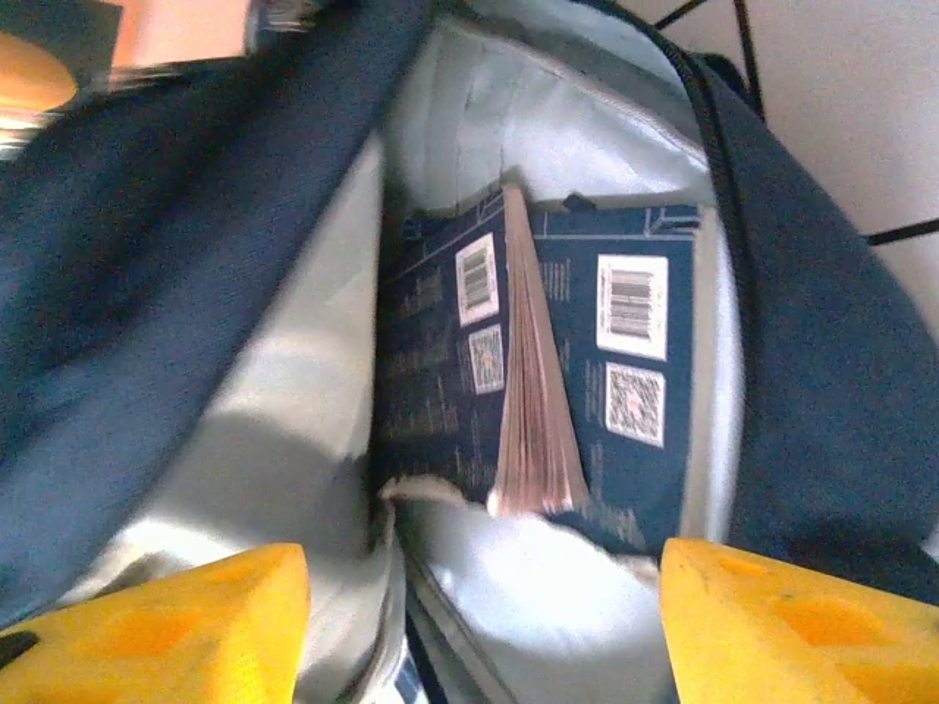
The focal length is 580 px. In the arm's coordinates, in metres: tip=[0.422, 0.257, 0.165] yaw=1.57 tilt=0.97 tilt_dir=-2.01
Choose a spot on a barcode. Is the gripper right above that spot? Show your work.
Barcode: pixel (477, 285)
Spot straight below the gripper: (749, 470)
Offset right in the picture ≈ -0.121 m
Offset up in the picture ≈ 0.048 m
Picture right, in the arm's axes = (cos(yaw), sin(yaw)) = (cos(1.57), sin(1.57)) = (0.001, 1.000)
Picture up, in the arm's axes = (-sin(yaw), cos(yaw)) = (-1.000, 0.001)
Move = offset right × picture right + offset up × picture up = -0.121 × (0.001, 1.000) + 0.048 × (-1.000, 0.001) = (-0.048, -0.121) m
Goal = tip + move = (0.422, 0.257) + (-0.048, -0.121) = (0.374, 0.136) m
Length of the move = √((-0.048)² + (-0.121)²) = 0.130 m
Lined up (within 0.02 m)? 0.130 ≥ 0.02, so no
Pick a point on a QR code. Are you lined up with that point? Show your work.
QR code: pixel (634, 389)
Spot straight below the gripper: (749, 470)
Offset right in the picture ≈ -0.055 m
Offset up in the picture ≈ 0.011 m
Picture right, in the arm's axes = (cos(yaw), sin(yaw)) = (cos(1.57), sin(1.57)) = (0.001, 1.000)
Picture up, in the arm's axes = (-sin(yaw), cos(yaw)) = (-1.000, 0.001)
Move = offset right × picture right + offset up × picture up = -0.055 × (0.001, 1.000) + 0.011 × (-1.000, 0.001) = (-0.011, -0.055) m
Goal = tip + move = (0.422, 0.257) + (-0.011, -0.055) = (0.411, 0.202) m
Length of the move = √((-0.011)² + (-0.055)²) = 0.056 m
Lined up (within 0.02 m)? 0.056 ≥ 0.02, so no
